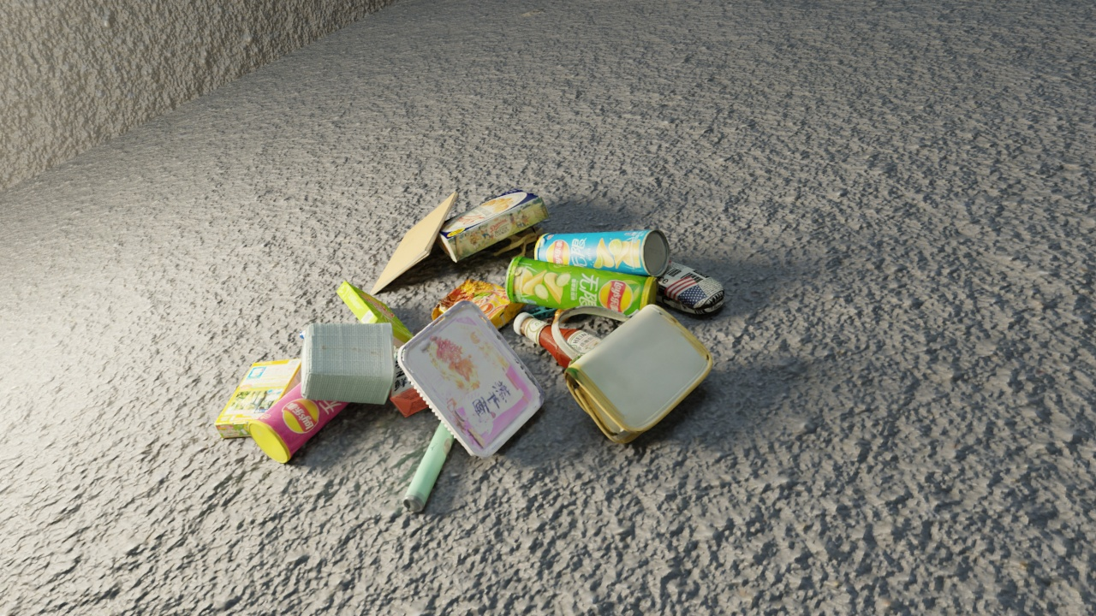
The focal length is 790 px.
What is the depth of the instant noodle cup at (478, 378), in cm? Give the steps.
Opposite edges: (428, 324), (514, 435)
Physical size across the line of sight: about 17.8 cm
Size in pixels = sqrt((514 - 428)^2 + (435 - 324)^2) = 140 px
Depth = focal length * physical size / size in pixels = 790 * 17.8 / 140 = 100.4 cm
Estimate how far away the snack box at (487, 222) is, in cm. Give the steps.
Opposite edges: (441, 245), (541, 198)
Physical size across the line of sight: about 19.6 cm
Size in pixels = sqrt((541 - 441)^2 + (245 - 198)^2) = 110 px
Depth = focal length * physical size / size in pixels = 790 * 19.6 / 110 = 140.8 cm
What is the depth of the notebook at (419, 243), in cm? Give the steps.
Opposite edges: (456, 192), (372, 294)
Physical size across the line of sight: about 23.9 cm
Size in pixels = sqrt((456 - 372)^2 + (294 - 192)^2) = 132 px
Depth = focal length * physical size / size in pixels = 790 * 23.9 / 132 = 143.0 cm
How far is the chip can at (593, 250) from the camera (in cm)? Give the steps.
Opposite edges: (536, 241), (670, 254)
Physical size across the line of sight: about 20.5 cm
Size in pixels = sqrt((670 - 536)^2 + (254 - 241)^2) = 135 px
Depth = focal length * physical size / size in pixels = 790 * 20.5 / 135 = 120.0 cm
